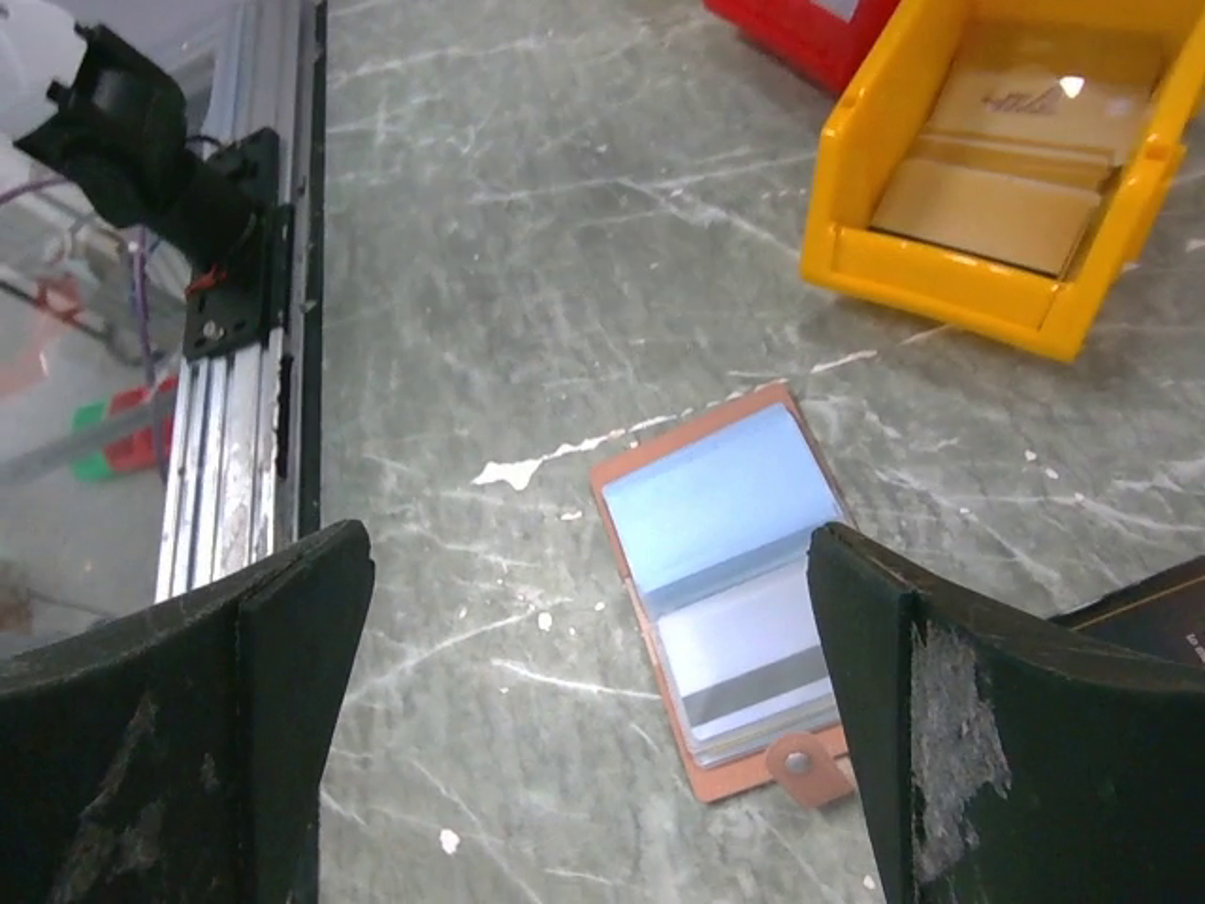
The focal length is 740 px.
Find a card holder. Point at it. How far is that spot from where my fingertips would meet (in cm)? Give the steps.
Where the fingertips would meet: at (601, 530), depth: about 14.9 cm
Card holder: at (697, 573), depth: about 32.7 cm
Ahead = object depth - fingertip depth = 32.7 - 14.9 = 17.8 cm
Right of the fingertips: about 3.9 cm
Down from the fingertips: about 3.9 cm
Straight-line distance = sqrt(ahead^2 + right^2 + down^2) = sqrt(17.8^2 + 3.9^2 + 3.9^2) = 18.6 cm
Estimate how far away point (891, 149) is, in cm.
34.5
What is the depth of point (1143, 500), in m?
0.285
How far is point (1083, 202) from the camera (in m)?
0.323
